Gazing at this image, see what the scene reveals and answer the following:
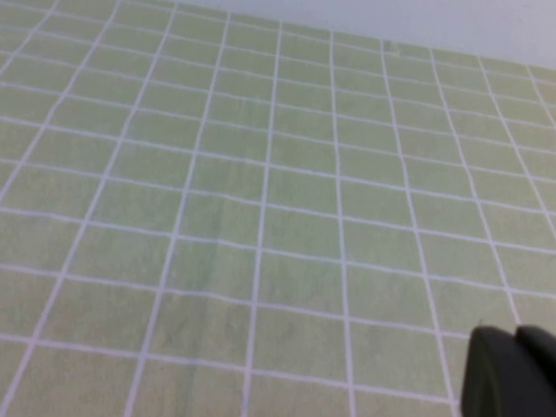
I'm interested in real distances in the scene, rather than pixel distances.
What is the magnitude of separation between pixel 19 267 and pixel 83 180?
0.239ft

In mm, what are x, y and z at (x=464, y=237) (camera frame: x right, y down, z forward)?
(117, 18, 375)

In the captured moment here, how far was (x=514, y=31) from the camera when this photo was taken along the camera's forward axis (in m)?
0.57

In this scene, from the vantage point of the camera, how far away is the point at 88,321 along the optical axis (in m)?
0.28

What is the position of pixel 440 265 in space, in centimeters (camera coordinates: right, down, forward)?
(9.5, 3.3, 35.1)

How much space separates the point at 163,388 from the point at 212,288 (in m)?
0.06

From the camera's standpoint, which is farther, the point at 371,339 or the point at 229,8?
the point at 229,8

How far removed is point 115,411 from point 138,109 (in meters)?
0.23

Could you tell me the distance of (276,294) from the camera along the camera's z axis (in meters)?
0.31

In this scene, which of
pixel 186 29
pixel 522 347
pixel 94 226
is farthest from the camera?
pixel 186 29

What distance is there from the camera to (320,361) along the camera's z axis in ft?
0.93

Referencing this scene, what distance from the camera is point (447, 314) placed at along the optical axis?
32.3 centimetres

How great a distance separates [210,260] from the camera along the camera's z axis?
320 mm

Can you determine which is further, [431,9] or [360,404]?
[431,9]

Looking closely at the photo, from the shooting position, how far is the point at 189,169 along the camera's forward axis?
14.75 inches

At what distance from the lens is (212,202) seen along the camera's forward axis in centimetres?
35.6

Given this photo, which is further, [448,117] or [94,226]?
[448,117]

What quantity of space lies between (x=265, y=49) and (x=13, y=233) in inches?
11.23

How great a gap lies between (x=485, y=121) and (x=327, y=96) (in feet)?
0.43

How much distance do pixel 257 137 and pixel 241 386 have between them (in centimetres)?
19.8

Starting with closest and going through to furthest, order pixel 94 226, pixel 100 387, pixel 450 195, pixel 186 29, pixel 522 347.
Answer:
pixel 522 347 → pixel 100 387 → pixel 94 226 → pixel 450 195 → pixel 186 29

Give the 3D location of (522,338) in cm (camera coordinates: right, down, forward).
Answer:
(4.4, 2.3, 10.8)

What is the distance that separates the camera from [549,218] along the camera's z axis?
40.6cm
